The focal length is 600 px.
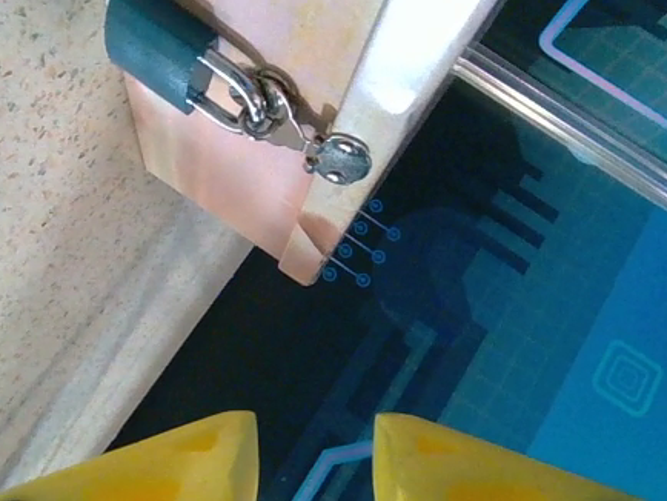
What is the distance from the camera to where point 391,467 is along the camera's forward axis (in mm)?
77

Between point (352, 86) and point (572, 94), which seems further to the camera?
point (572, 94)

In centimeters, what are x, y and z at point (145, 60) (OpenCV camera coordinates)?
(-4.3, -4.4, 13.4)

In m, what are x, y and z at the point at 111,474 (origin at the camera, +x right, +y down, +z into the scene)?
(-0.026, 0.026, 0.070)

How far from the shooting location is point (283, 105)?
132 millimetres

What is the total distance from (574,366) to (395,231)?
281 mm

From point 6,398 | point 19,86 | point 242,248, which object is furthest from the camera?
point 242,248

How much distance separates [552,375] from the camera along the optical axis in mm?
766

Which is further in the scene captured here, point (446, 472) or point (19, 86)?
point (19, 86)

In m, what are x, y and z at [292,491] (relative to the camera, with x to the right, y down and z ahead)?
(-0.047, 0.274, 0.693)

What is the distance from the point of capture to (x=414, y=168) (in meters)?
0.82

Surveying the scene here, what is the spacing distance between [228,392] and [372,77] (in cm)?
64.6

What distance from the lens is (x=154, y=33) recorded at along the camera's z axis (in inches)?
5.00

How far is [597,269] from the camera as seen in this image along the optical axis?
2.655 feet

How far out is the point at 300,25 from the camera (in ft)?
0.36

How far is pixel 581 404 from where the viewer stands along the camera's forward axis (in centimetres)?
76.1

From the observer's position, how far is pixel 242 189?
198 millimetres

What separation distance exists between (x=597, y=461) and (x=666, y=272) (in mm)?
270

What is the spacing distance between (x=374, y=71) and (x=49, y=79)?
93 millimetres

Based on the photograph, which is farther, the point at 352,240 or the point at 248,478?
the point at 352,240

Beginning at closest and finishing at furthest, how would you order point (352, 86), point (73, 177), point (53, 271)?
point (352, 86) → point (73, 177) → point (53, 271)

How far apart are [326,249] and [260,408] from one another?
21.72 inches

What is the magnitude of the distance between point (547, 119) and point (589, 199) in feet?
0.41
